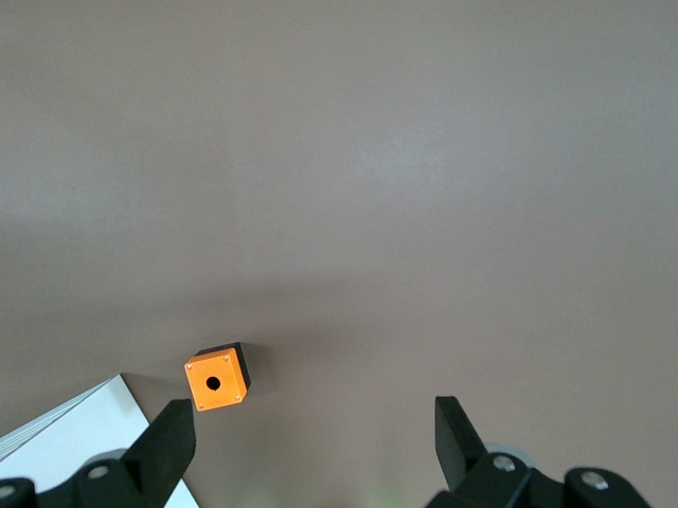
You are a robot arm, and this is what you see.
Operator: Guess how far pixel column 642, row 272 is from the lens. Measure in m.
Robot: 0.654 m
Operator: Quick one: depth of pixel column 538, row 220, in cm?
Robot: 64.6 cm
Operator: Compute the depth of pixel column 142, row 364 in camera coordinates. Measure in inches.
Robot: 26.7 in
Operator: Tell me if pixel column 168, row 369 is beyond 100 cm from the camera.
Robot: no
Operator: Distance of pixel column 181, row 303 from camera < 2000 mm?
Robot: yes
